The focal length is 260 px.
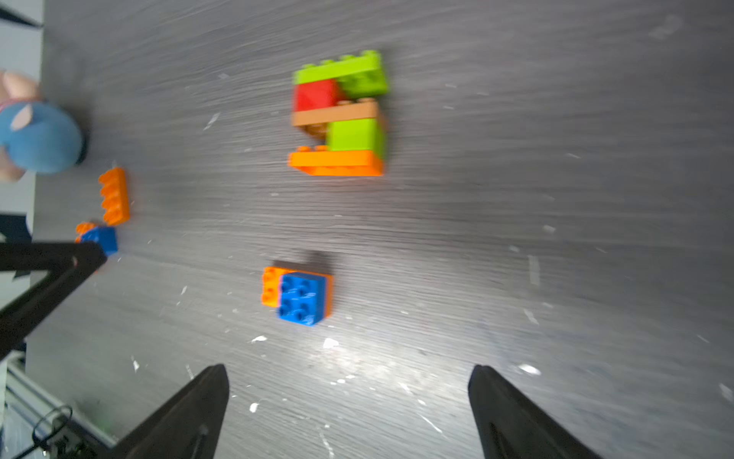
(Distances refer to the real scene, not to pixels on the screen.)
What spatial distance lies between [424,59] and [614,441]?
0.803 ft

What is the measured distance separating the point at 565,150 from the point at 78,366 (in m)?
0.634

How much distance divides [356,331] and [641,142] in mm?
204

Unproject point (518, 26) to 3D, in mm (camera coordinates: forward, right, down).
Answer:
(162, 103, -120)

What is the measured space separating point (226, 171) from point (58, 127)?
0.273 metres

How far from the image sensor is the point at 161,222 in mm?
307

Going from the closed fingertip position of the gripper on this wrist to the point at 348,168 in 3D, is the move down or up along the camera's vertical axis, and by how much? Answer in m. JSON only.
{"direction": "up", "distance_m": 0.091}

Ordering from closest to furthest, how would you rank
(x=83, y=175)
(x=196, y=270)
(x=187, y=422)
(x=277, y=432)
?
(x=187, y=422) < (x=277, y=432) < (x=196, y=270) < (x=83, y=175)

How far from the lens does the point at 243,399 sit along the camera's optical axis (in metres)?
0.249

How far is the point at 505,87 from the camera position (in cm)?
16.5

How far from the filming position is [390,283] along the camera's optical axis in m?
0.193

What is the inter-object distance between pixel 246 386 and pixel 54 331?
42.3 centimetres

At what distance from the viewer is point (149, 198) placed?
0.317 m

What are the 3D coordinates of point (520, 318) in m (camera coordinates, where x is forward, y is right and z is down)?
(0.159, 0.102, 0.051)

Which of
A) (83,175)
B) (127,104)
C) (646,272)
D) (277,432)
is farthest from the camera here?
(83,175)

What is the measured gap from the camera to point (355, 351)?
20.3cm

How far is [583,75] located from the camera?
14.9 centimetres

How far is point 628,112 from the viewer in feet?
0.461

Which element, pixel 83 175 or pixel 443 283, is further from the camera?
pixel 83 175

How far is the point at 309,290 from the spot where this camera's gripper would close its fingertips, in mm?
97

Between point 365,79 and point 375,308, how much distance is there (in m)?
0.154

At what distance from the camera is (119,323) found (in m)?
0.339

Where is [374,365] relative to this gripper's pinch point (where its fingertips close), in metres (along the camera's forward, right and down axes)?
(0.101, 0.013, 0.046)

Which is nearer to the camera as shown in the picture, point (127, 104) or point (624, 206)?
point (624, 206)

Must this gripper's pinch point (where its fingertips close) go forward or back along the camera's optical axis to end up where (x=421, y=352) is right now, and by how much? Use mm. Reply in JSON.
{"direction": "forward", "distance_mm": 87}

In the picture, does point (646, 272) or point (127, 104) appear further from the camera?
point (127, 104)

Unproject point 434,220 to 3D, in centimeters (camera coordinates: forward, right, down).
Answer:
(18.1, 5.6, -0.6)
